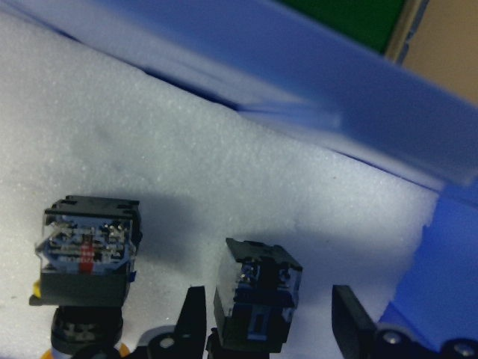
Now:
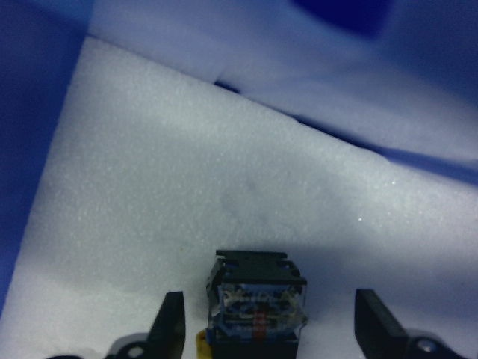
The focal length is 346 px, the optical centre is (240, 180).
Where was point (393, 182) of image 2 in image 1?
[247, 137]
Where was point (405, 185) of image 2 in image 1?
[257, 138]
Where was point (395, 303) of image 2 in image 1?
hidden
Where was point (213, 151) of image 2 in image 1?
[60, 97]
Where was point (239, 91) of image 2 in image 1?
[79, 40]
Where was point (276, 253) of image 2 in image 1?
[129, 200]
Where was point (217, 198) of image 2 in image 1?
[67, 144]
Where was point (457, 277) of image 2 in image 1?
[318, 232]
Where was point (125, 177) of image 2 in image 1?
out of view
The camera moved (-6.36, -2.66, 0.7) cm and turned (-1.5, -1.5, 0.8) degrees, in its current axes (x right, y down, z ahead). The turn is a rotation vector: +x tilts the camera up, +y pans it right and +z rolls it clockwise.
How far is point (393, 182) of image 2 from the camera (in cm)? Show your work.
In image 1: (247, 137)
Lens distortion: small
With the camera's turn undone = (247, 137) rotated by (1.5, 1.5, -0.8) degrees = (255, 128)
Parallax in x = 255 - 393 = -138 px
Pixels from centre = 255 - 240 = 15 px
Depth = (focal length · move right - pixels from centre · move ahead) / parallax = (346 · (-6.36) - 15 · 0.7) / (-138) = (-2200.56 - 10.5) / (-138) = -2211.06 / (-138) = 16.0 cm
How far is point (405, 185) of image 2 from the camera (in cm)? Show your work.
In image 1: (257, 138)
Lens distortion: small
With the camera's turn undone = (257, 138) rotated by (1.5, 1.5, -0.8) degrees = (266, 128)
Parallax in x = 266 - 405 = -139 px
Pixels from centre = 266 - 240 = 26 px
Depth = (focal length · move right - pixels from centre · move ahead) / parallax = (346 · (-6.36) - 26 · 0.7) / (-139) = (-2200.56 - 18.2) / (-139) = -2218.76 / (-139) = 16.0 cm
